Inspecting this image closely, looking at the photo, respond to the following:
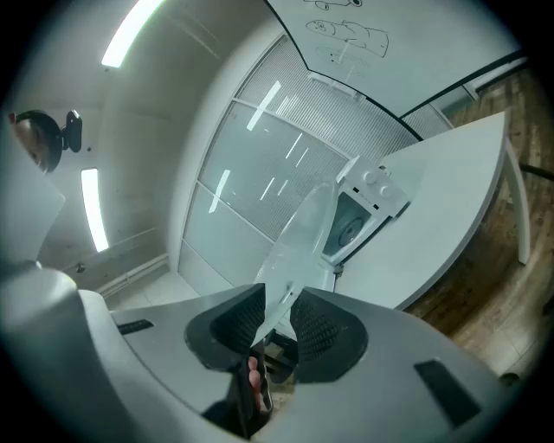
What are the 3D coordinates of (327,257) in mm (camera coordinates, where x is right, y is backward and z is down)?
(240, -589, 181)

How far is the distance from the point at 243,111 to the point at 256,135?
0.35 m

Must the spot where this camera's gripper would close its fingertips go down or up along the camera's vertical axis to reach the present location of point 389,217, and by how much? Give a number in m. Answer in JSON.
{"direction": "up", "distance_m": 0.061}

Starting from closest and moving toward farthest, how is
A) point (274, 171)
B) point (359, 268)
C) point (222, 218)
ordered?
point (359, 268)
point (274, 171)
point (222, 218)

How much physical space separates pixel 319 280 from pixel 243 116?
1581mm

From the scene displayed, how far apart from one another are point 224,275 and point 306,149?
195.7 centimetres

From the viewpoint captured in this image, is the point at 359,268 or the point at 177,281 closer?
the point at 359,268

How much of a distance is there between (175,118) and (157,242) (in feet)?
8.29

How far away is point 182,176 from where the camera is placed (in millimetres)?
1576

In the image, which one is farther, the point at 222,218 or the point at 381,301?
the point at 222,218

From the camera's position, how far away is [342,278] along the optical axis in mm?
485

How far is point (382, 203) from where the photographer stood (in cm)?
39.7

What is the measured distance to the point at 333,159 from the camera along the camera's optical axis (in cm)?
101.2

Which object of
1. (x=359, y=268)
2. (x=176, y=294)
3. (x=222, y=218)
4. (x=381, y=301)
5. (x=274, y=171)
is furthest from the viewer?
(x=176, y=294)

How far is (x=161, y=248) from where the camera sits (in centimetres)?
228.9

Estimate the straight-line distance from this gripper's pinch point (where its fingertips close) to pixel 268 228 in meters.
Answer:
1.28

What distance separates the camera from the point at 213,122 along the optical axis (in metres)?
1.24

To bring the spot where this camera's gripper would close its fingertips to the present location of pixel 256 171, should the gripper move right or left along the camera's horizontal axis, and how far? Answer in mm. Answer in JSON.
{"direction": "left", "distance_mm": 201}

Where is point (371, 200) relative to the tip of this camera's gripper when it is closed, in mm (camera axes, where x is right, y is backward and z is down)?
(355, -311, -124)

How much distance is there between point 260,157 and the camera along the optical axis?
121.0 cm

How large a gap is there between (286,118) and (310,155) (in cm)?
43.1

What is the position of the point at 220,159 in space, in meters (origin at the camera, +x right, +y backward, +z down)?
(-0.653, -1.352, -0.689)

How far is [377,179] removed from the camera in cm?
36.3

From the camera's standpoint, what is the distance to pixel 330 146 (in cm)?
99.2

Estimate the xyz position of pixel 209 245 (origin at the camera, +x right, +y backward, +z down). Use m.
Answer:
(-0.980, -1.734, 0.369)

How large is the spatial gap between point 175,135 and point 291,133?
176.3 centimetres

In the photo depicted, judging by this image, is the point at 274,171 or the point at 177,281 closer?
the point at 274,171
